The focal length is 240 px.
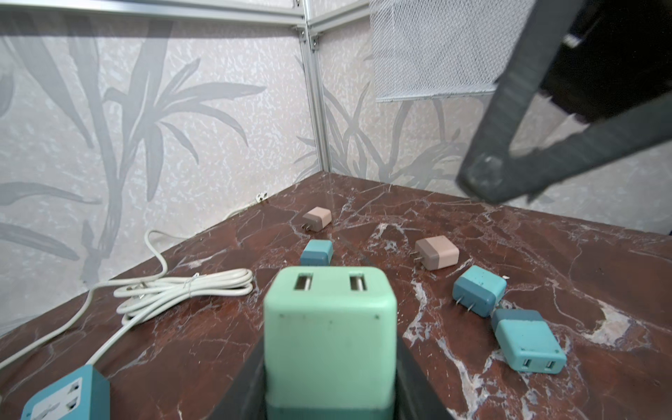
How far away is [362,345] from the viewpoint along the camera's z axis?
0.068 meters

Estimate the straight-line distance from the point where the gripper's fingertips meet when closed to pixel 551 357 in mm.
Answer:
227

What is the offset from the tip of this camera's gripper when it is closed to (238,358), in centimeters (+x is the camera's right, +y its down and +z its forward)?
(-10.7, 10.4, 16.8)

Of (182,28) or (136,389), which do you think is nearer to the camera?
(136,389)

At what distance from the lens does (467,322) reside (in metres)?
0.264

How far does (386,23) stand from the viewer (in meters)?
0.497

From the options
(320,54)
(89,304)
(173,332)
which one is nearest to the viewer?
(173,332)

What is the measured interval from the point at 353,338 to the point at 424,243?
0.307 m

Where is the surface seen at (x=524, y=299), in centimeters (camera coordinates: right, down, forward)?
(22.5, 10.0, 27.9)

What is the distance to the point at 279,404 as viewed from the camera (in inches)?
2.77

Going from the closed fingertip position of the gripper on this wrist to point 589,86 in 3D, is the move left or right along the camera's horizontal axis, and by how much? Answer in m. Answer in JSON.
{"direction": "right", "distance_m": 0.115}

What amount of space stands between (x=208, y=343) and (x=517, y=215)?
1.707ft

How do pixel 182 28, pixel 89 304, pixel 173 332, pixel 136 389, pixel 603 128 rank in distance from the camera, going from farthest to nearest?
pixel 182 28
pixel 89 304
pixel 173 332
pixel 136 389
pixel 603 128

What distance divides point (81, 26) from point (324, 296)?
0.564 metres

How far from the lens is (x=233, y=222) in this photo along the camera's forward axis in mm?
536

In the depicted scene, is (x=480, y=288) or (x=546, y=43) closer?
(x=546, y=43)

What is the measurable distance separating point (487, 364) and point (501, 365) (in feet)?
0.042

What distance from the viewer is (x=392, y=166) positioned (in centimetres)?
65.1

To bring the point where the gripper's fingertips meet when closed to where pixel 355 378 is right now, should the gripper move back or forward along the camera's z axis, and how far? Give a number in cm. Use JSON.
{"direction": "back", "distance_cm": 2.5}

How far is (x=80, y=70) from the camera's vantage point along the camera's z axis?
14.60 inches

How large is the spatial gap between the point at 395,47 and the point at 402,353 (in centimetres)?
58.3

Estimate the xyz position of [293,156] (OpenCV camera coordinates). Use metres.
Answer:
(-0.125, -0.149, 0.719)

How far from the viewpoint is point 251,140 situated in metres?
0.607

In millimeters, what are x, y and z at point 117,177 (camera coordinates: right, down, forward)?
(-395, -54, 428)

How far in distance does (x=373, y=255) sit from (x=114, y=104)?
50.6 cm

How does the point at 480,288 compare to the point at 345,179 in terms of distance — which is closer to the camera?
the point at 480,288

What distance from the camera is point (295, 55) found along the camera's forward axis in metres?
0.652
